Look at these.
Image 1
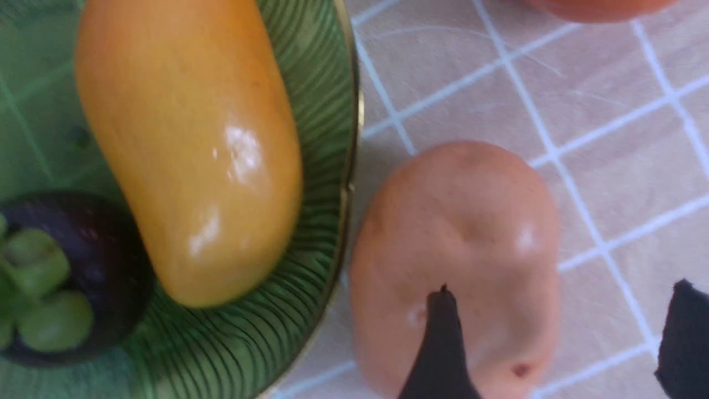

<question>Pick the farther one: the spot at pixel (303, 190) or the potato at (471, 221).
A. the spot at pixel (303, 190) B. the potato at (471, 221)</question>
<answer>A</answer>
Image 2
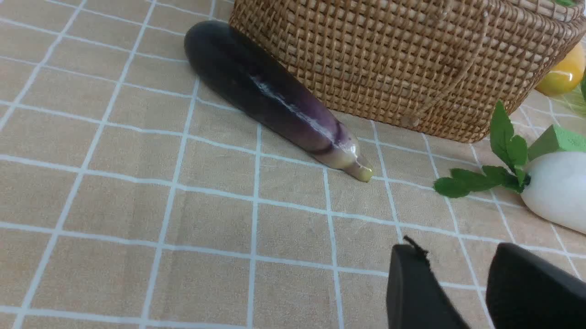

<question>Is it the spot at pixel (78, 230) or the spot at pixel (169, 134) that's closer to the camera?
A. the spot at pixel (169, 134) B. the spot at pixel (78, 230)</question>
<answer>B</answer>
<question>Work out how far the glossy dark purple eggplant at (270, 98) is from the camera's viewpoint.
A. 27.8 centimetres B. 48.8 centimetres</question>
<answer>A</answer>
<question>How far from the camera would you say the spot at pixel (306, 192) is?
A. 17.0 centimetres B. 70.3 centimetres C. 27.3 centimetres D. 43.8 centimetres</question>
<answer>C</answer>
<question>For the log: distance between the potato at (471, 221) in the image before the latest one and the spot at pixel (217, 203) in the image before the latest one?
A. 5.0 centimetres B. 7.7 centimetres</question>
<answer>B</answer>
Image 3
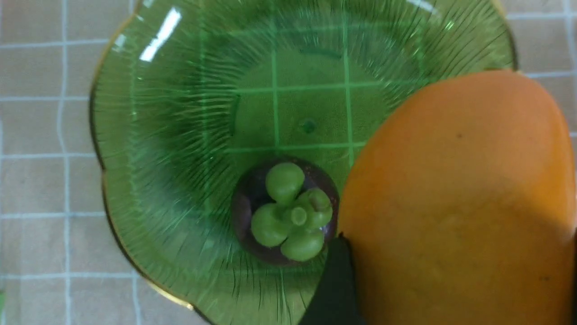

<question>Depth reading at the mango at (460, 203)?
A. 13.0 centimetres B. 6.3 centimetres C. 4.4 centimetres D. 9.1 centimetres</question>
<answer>D</answer>
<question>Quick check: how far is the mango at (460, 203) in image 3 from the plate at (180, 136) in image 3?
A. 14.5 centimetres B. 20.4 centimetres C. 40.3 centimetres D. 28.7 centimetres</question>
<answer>B</answer>
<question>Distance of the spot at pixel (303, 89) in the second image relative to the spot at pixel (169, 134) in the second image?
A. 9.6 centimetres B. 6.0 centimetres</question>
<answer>A</answer>
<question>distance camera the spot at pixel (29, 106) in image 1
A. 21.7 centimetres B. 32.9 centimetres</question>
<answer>A</answer>
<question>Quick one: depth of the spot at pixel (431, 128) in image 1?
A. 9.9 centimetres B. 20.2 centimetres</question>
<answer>B</answer>
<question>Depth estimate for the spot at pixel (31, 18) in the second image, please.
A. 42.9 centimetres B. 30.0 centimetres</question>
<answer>B</answer>
